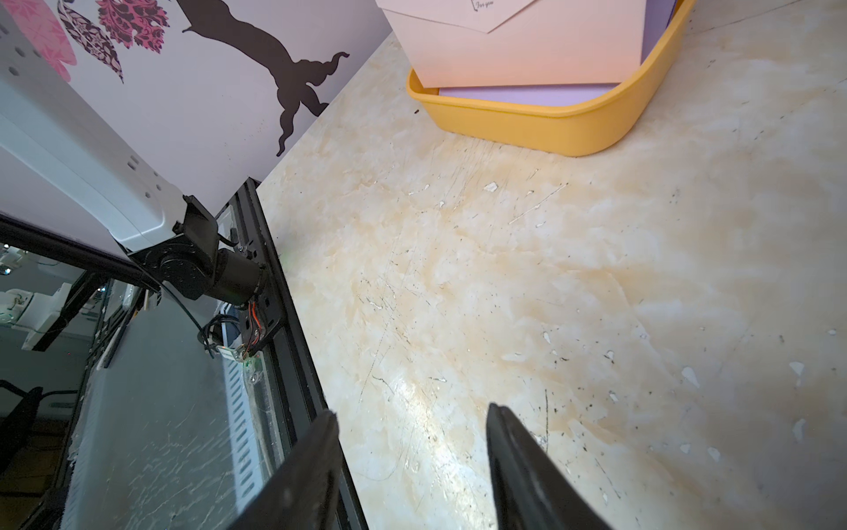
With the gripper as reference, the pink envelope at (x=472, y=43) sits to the right.
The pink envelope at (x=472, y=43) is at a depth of 0.279m.
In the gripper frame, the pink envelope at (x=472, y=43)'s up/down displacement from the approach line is 0.129m up.
